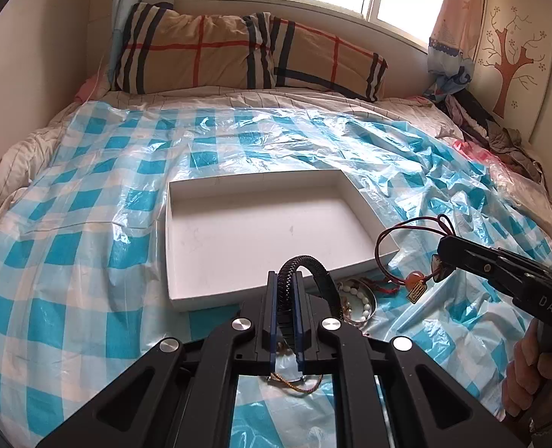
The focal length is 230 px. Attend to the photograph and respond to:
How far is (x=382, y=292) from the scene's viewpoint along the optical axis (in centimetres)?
27.9

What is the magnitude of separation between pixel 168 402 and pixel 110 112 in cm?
74.0

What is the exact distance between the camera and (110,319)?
0.196 metres

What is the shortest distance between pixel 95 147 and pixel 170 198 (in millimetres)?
333

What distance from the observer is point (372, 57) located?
0.838m

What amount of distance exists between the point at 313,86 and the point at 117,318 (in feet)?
3.244

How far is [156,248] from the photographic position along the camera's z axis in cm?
26.3

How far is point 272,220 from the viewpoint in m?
0.338

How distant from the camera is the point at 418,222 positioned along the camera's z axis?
34.9cm

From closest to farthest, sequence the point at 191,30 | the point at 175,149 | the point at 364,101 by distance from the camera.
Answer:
the point at 175,149 < the point at 191,30 < the point at 364,101

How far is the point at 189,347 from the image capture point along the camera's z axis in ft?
0.236

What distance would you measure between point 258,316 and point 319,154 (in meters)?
0.472

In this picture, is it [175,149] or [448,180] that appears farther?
[448,180]

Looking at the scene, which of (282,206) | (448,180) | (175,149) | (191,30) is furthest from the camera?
(191,30)

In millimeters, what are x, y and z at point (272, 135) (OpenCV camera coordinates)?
(-10, -226, 565)

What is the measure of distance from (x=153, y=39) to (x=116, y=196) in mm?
698

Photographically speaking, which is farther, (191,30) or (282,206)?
(191,30)

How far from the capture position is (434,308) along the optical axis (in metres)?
0.252

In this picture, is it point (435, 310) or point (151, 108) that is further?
point (151, 108)

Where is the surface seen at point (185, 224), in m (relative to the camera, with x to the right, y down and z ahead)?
(-0.126, 0.001, 0.307)

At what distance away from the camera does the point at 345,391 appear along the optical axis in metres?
0.050

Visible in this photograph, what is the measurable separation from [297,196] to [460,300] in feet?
1.039

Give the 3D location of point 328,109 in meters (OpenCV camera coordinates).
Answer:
(0.186, -0.411, 0.753)
